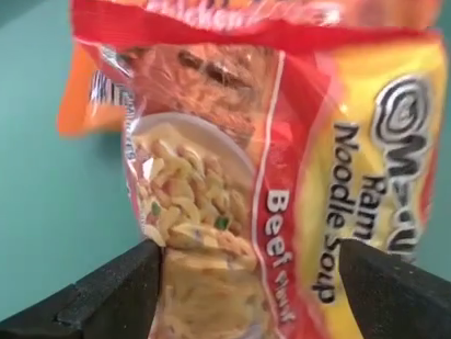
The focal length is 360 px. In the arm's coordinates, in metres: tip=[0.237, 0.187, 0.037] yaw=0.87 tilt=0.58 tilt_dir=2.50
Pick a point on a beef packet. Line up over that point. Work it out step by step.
Beef packet: pixel (272, 189)
Where the gripper would land: (251, 255)
Error right in the picture ≈ 0.007 m
Error up in the picture ≈ 0.020 m
Picture right, in the arm's axes = (cos(yaw), sin(yaw)) = (cos(0.87), sin(0.87)) = (0.645, 0.764)
Picture up, in the arm's axes = (-sin(yaw), cos(yaw)) = (-0.764, 0.645)
Move = error right × picture right + error up × picture up = 0.007 × (0.645, 0.764) + 0.020 × (-0.764, 0.645) = (-0.011, 0.018) m
New position = tip + move = (0.237, 0.187) + (-0.011, 0.018) = (0.226, 0.205) m
Distance to move = √((-0.011)² + 0.018²) = 0.021 m
Already lined up (within 0.02 m)? 0.021 ≥ 0.02, so no
